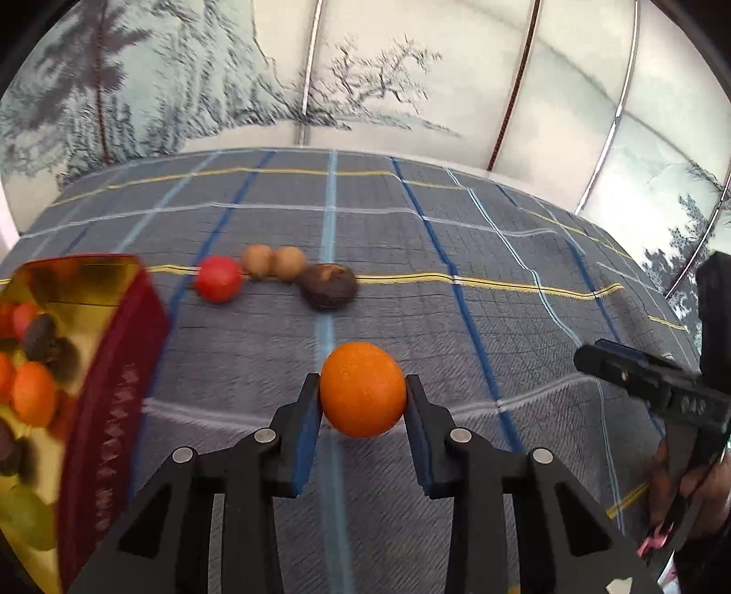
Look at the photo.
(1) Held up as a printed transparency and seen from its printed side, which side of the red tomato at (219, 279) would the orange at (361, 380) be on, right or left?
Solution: right
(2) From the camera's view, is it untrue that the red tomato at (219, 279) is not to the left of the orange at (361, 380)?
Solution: yes
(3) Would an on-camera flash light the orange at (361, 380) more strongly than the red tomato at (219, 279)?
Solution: yes
